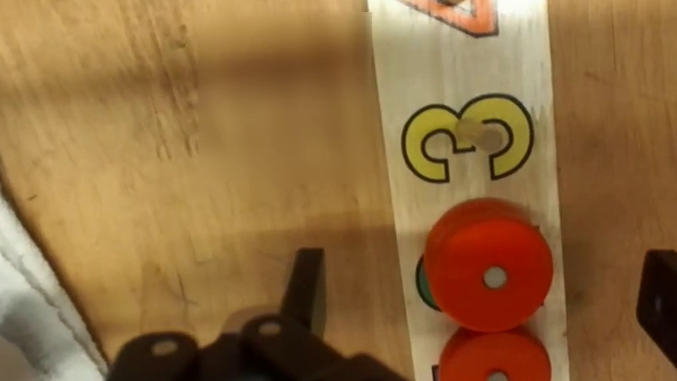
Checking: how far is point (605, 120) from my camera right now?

0.191 meters

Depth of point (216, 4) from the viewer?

0.187 meters

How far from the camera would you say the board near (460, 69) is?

0.188 meters

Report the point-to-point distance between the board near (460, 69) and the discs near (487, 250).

0.059 meters

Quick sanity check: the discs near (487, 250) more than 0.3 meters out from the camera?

No

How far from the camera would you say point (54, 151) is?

0.200 meters

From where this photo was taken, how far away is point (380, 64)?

0.188 meters

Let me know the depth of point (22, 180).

0.202 meters

